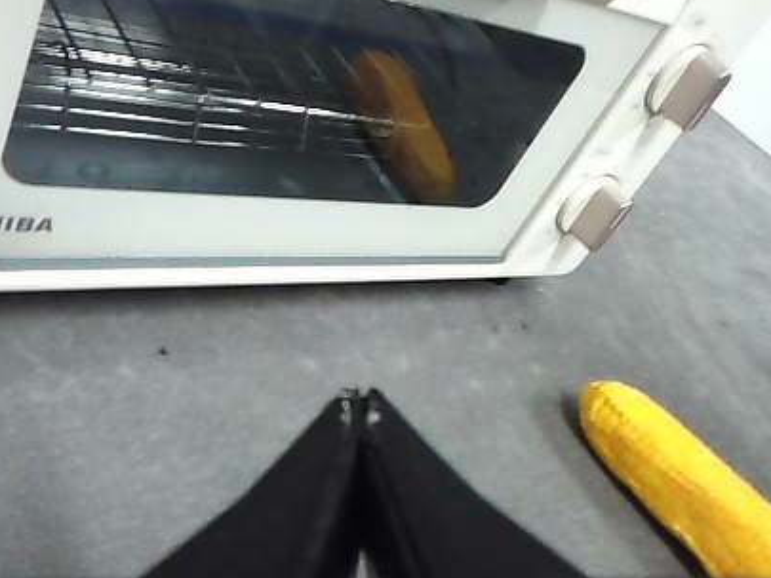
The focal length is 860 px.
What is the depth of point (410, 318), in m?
0.44
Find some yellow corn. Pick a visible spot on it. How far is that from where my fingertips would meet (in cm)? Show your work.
Where the fingertips would meet: at (365, 451), depth ≈ 12.3 cm
Yellow corn: at (745, 539), depth ≈ 36.4 cm
Forward = object depth - fingertip depth = 36.4 - 12.3 = 24.1 cm
Right of the fingertips ≈ 16.1 cm
Down from the fingertips ≈ 9.4 cm
Straight-line distance = √(forward² + right² + down²) = √(24.1² + 16.1² + 9.4²) = 30.5 cm
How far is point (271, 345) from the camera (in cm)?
37.6
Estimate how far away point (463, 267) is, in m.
0.43
